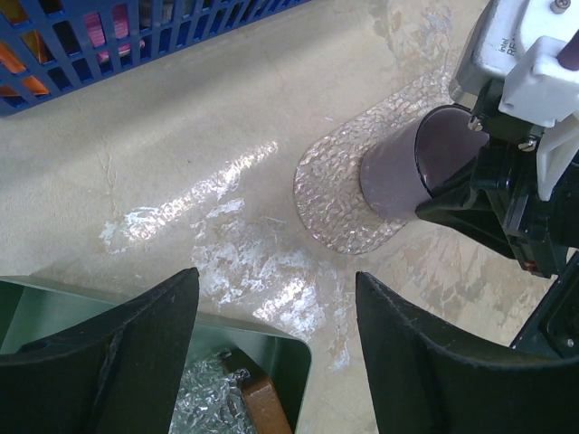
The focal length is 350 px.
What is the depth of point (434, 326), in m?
0.087
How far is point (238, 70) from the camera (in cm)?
31.3
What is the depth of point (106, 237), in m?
0.259
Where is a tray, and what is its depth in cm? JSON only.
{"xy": [194, 408], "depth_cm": 26.4}
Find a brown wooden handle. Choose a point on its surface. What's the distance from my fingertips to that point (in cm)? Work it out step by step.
Where the fingertips would meet: at (275, 278), depth ≈ 14.8 cm
Brown wooden handle: at (258, 401), depth ≈ 20.8 cm
Ahead = object depth − fingertip depth = 20.8 − 14.8 = 6.0 cm
Right of the fingertips ≈ -1.4 cm
Down from the fingertips ≈ 8.4 cm
Distance = √(ahead² + right² + down²) = √(6.0² + (-1.4)² + 8.4²) = 10.4 cm
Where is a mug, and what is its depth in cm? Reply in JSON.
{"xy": [398, 176], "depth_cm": 28.4}
